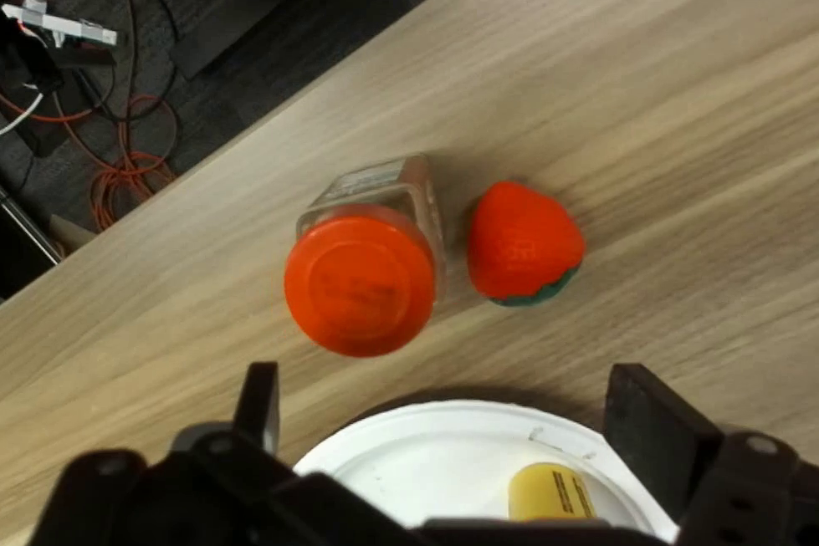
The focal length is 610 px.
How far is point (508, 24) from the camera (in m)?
0.24
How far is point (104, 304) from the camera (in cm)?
31.8
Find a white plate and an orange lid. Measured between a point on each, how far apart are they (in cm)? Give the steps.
White plate: at (428, 457), depth ≈ 31.3 cm
Orange lid: at (361, 259), depth ≈ 17.0 cm
Difference in the image plane ≈ 10.1 cm
Depth difference = 31.3 - 17.0 = 14.3 cm
Straight-line distance = √(difference in the image plane² + depth difference²) = √(10.1² + 14.3²) = 17.5 cm
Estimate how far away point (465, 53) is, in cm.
24.4
